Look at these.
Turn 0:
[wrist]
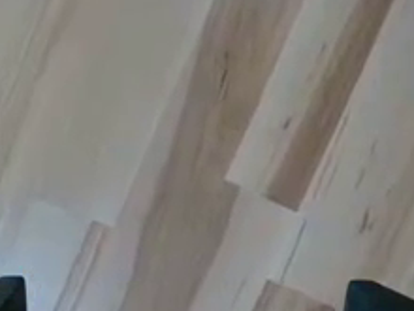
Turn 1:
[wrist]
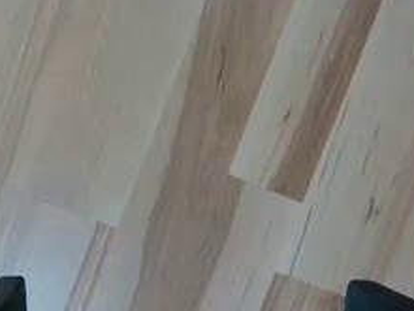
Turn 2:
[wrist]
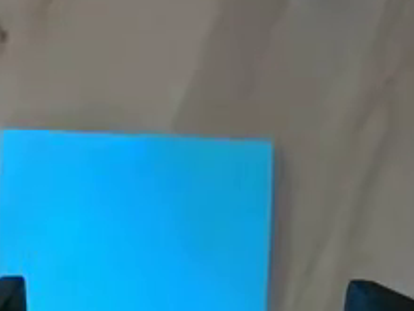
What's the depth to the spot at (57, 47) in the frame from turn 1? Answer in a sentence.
It's 0.318 meters away.

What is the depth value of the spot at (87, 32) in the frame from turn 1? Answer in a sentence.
It's roughly 0.321 meters from the lens.

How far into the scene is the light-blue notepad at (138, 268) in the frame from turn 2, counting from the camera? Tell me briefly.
0.171 meters, roughly.

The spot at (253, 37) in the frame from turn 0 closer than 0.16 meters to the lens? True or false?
false

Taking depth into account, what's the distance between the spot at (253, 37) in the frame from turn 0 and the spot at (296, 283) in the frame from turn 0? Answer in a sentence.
They're about 0.137 meters apart.

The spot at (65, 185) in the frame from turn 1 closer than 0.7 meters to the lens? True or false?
true

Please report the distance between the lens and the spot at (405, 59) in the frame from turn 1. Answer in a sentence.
The depth is 0.350 meters.

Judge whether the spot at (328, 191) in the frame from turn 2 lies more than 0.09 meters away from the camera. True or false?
true

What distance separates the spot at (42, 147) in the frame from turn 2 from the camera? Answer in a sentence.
I'd estimate 0.168 meters.

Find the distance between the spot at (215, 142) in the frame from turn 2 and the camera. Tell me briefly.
Depth: 0.176 meters.

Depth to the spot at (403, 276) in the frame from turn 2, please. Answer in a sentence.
The camera is 0.192 meters from the spot at (403, 276) in the frame from turn 2.

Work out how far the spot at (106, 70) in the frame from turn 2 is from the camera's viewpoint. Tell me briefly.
0.176 meters or so.

